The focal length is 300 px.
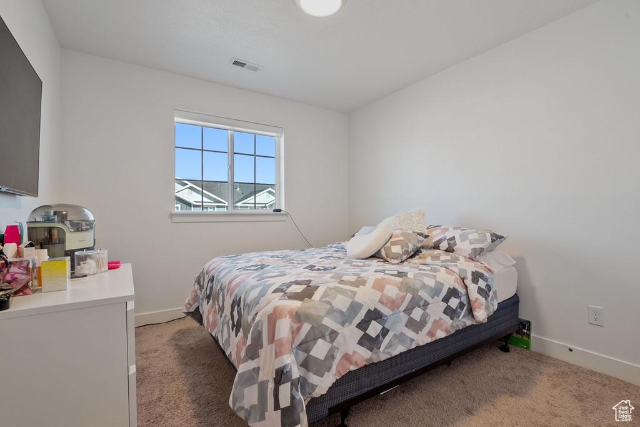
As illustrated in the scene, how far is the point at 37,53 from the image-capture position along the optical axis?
189 cm

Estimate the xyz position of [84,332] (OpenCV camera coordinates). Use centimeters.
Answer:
(-82, 41, 103)

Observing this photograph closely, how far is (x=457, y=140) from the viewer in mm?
2830

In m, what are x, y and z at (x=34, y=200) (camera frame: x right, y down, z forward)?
(-1.84, -0.08, 1.92)

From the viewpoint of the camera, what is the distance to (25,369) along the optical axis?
3.09 ft

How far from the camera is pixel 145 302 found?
2830 mm

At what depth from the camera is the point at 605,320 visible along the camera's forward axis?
6.43 feet

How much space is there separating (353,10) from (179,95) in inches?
75.7

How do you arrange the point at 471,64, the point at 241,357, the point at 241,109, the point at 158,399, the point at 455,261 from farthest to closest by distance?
the point at 241,109 > the point at 471,64 > the point at 455,261 > the point at 158,399 > the point at 241,357

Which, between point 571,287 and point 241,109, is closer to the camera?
point 571,287

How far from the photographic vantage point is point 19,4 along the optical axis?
1580 mm

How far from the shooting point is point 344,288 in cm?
144

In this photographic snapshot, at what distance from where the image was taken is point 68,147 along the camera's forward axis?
2.55 m

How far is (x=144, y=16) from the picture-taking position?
2115 mm

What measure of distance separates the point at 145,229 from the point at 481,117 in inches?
129

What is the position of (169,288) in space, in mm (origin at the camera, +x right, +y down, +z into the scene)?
(-1492, 744, 2947)

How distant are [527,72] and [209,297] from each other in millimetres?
2960

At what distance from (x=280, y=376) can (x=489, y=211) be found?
7.49ft

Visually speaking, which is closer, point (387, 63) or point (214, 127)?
point (387, 63)

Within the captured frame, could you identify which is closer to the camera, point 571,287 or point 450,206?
point 571,287

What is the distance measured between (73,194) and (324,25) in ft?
8.26

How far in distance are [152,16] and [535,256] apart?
3.35m

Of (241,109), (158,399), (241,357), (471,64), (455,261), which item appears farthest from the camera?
(241,109)
